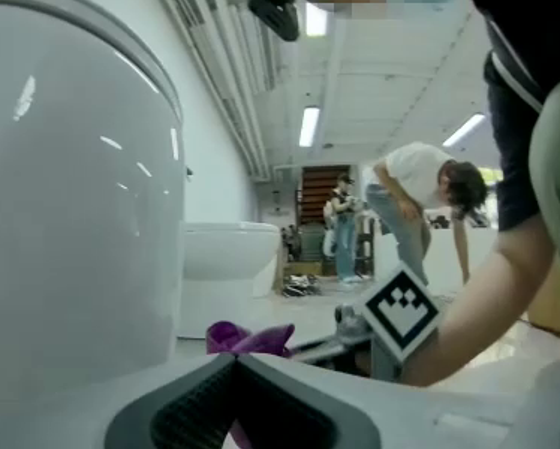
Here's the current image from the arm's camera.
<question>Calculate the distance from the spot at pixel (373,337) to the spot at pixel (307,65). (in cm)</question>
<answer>353 cm</answer>
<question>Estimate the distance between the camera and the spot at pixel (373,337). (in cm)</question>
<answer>18 cm</answer>
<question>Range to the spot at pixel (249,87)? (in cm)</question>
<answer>276 cm</answer>
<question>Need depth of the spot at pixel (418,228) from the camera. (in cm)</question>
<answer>140 cm</answer>
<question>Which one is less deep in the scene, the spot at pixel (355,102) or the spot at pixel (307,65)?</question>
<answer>the spot at pixel (307,65)</answer>
